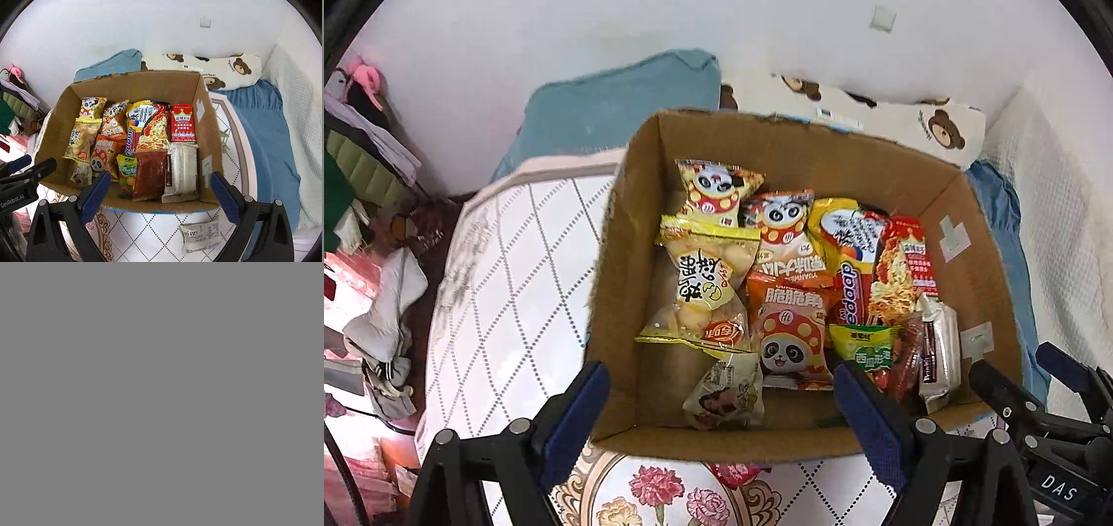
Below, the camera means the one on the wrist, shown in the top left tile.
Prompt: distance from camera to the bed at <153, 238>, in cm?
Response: 18.8 cm

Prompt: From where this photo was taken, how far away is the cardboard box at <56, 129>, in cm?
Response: 21.2 cm

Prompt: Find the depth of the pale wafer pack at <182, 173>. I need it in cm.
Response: 19.6 cm

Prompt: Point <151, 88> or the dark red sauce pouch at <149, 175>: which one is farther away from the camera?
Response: Point <151, 88>

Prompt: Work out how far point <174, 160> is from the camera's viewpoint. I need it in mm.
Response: 203 mm

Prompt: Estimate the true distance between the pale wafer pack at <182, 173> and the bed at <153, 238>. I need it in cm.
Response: 14.9 cm

